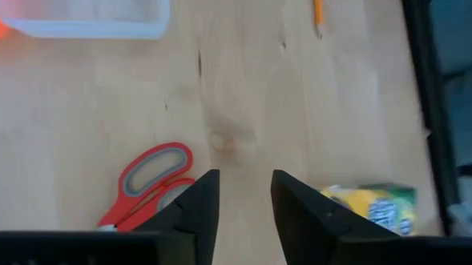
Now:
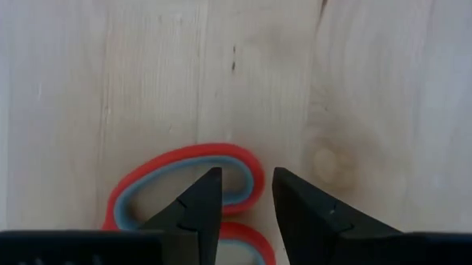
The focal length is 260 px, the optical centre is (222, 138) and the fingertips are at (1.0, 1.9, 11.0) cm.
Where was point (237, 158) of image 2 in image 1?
[178, 148]
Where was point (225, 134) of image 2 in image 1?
[169, 137]
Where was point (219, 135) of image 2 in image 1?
[167, 138]
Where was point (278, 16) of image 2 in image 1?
[181, 80]
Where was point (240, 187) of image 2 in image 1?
[180, 161]
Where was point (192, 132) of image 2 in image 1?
[153, 139]
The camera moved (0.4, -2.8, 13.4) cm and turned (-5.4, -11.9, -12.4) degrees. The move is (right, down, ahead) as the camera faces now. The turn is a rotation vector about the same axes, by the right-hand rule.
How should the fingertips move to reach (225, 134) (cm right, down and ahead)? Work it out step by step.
Same point in image 1: (169, 137)
Lens distortion: small
With the camera's turn undone = (169, 137) rotated by (5.4, 11.9, 12.4) degrees = (227, 107)
Shift in y = 107 - 134 = -27 px
Pixels from centre = 107 - 138 = -31 px
Depth = (focal length * move down - pixels from centre * move ahead) / shift = (260 * (-2.8) - (-31) * 13.4) / (-27) = (-728 - (-415.4)) / (-27) = -312.6 / (-27) = 11.6 cm
Right of the camera = (x - centre x) * depth / focal length = (225 - 222) * 11.6 / 260 = 0.1 cm
Down from the camera = (y - centre y) * depth / focal length = (134 - 138) * 11.6 / 260 = -0.2 cm
Offset = (right, down, depth) - fingertips = (0.1, -0.2, 11.6) - (1.0, 1.9, 11.0) = (-0.9, -2.1, 0.6) cm
If I closed now, would that point be between the fingertips? maybe
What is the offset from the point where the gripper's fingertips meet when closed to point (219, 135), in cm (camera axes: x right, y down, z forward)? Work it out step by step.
Same point in image 1: (167, 138)
Lens distortion: small
With the camera's turn undone = (167, 138) rotated by (5.4, 11.9, 12.4) degrees = (225, 108)
Shift in y = 108 - 135 = -27 px
Pixels from centre = 108 - 138 = -30 px
Depth = (focal length * move down - pixels from centre * move ahead) / shift = (260 * (-2.8) - (-30) * 13.4) / (-27) = (-728 - (-402)) / (-27) = -326 / (-27) = 12.1 cm
Right of the camera = (x - centre x) * depth / focal length = (219 - 222) * 12.1 / 260 = -0.1 cm
Down from the camera = (y - centre y) * depth / focal length = (135 - 138) * 12.1 / 260 = -0.1 cm
Offset = (right, down, depth) - fingertips = (-0.1, -0.1, 12.1) - (1.0, 1.9, 11.0) = (-1.1, -2.0, 1.1) cm
If I closed now, would that point be between the fingertips? no
